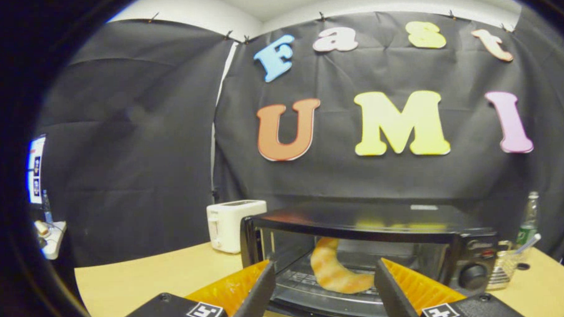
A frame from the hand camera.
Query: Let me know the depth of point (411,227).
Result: around 0.177 m
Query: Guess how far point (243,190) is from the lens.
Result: around 0.929 m
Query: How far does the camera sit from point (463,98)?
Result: around 0.517 m
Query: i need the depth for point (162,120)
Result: around 0.910 m
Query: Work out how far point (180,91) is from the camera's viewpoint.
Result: around 0.981 m
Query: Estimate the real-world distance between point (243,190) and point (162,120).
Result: around 0.615 m
